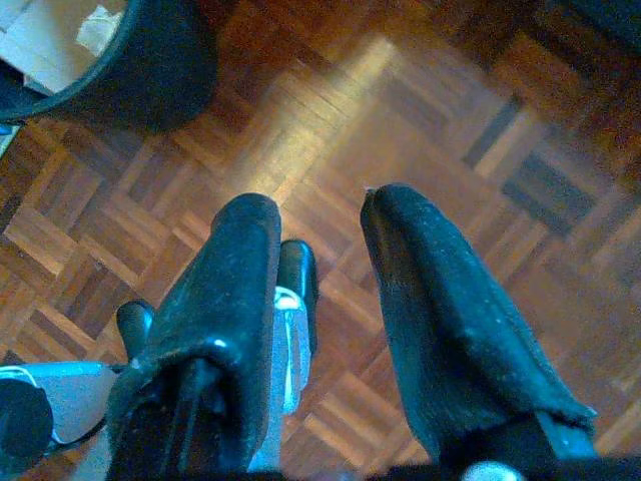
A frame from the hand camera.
[request] Pixel <449, 119> vs pixel <98, 43>, which is nearer the lens?
(1) pixel <449, 119> (2) pixel <98, 43>
[reply] (2)
[request] How much distance separates the camera from pixel <139, 201>?
(1) 43.2 cm (2) 17.2 cm (3) 27.2 cm (4) 68.5 cm
[reply] (4)
[request] What distance is there between pixel <545, 269> and pixel <532, 38>?
(1) 135.2 cm (2) 35.4 cm (3) 69.2 cm
[reply] (2)
[request] Give me the direct distance from pixel <449, 119> to pixel <455, 229>.
(1) 31.7 cm (2) 60.7 cm
[reply] (2)
[request] Pixel <139, 201> from pixel <327, 250>, distance?
(1) 33.0 cm (2) 18.1 cm (3) 60.2 cm
[reply] (1)
[request] I want to know how far pixel <327, 250> is from the camera.
(1) 113.0 cm (2) 194.2 cm (3) 65.7 cm (4) 38.2 cm
[reply] (3)
